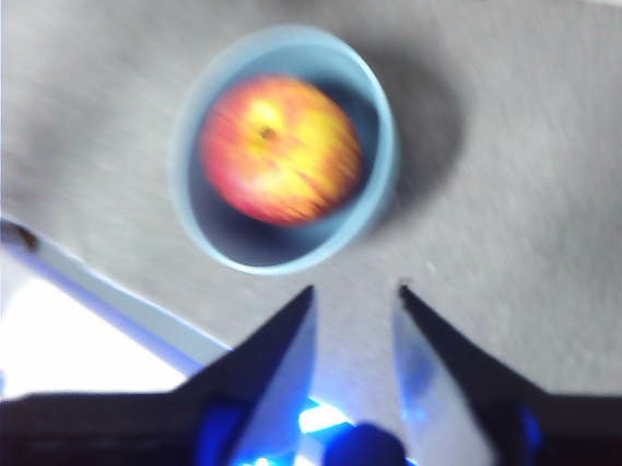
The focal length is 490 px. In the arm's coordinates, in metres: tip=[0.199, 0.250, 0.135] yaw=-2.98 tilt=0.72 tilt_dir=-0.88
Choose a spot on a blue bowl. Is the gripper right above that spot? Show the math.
Blue bowl: at (251, 246)
Spot straight below the gripper: (457, 308)
Error right in the image ≈ -0.099 m
Error up in the image ≈ 0.029 m
Image right, in the arm's axes = (cos(yaw), sin(yaw)) = (cos(-2.98), sin(-2.98)) = (-0.987, -0.161)
Image up, in the arm's axes = (-sin(yaw), cos(yaw)) = (0.161, -0.987)
Move = error right × image right + error up × image up = -0.099 × (-0.987, -0.161) + 0.029 × (0.161, -0.987) = (0.102, -0.013) m
New position = tip + move = (0.199, 0.250) + (0.102, -0.013) = (0.301, 0.237) m
Distance to move = √(0.102² + (-0.013)²) = 0.103 m
Lined up (within 0.02 m)? 0.103 ≥ 0.02, so no
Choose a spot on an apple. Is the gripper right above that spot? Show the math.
Apple: at (280, 149)
Spot straight below the gripper: (457, 308)
Error right in the image ≈ -0.066 m
Error up in the image ≈ 0.069 m
Image right, in the arm's axes = (cos(yaw), sin(yaw)) = (cos(-2.98), sin(-2.98)) = (-0.987, -0.161)
Image up, in the arm's axes = (-sin(yaw), cos(yaw)) = (0.161, -0.987)
Move = error right × image right + error up × image up = -0.066 × (-0.987, -0.161) + 0.069 × (0.161, -0.987) = (0.076, -0.057) m
New position = tip + move = (0.199, 0.250) + (0.076, -0.057) = (0.275, 0.193) m
Distance to move = √(0.076² + (-0.057)²) = 0.095 m
Lined up (within 0.02 m)? 0.095 ≥ 0.02, so no
